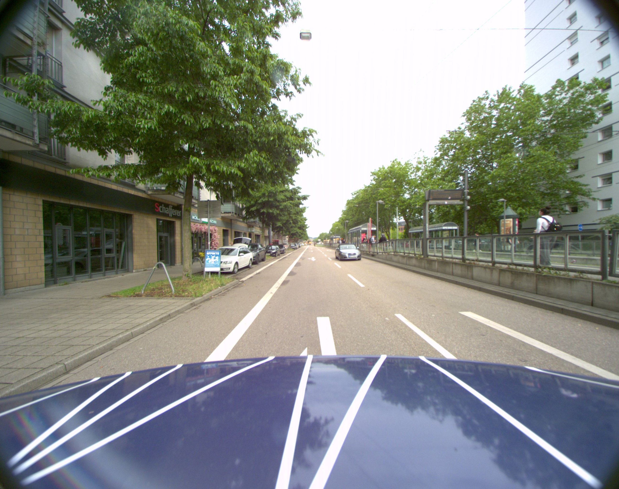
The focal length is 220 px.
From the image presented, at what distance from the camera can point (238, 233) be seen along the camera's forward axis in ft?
91.5

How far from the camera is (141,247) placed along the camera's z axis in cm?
1145

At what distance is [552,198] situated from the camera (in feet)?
84.7

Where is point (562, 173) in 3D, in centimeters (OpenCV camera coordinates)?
(2889, -837, 2497)

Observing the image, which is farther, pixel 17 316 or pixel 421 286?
pixel 421 286

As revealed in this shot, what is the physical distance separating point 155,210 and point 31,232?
564 centimetres

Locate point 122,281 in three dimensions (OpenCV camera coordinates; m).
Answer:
(-8.24, 1.49, 9.53)

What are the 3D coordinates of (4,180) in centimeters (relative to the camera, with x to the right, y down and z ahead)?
(-883, -192, 626)

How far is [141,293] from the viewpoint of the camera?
714cm

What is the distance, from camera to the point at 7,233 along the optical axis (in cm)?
643

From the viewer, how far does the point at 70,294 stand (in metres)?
7.05

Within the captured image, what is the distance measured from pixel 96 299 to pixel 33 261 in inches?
114

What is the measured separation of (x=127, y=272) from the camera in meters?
11.0

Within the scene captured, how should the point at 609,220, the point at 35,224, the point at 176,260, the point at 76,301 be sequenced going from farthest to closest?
the point at 609,220
the point at 176,260
the point at 35,224
the point at 76,301

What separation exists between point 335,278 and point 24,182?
11.1 meters

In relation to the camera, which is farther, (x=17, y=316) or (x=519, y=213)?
(x=519, y=213)

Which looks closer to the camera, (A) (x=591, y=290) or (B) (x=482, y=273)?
(A) (x=591, y=290)

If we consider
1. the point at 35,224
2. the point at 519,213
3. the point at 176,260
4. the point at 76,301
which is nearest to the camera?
the point at 76,301

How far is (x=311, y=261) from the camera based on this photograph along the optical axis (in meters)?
19.6

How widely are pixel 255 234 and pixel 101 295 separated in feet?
93.4

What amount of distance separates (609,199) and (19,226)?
157 feet

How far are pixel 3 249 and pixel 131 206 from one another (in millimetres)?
4795

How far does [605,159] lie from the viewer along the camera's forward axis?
25.6 metres
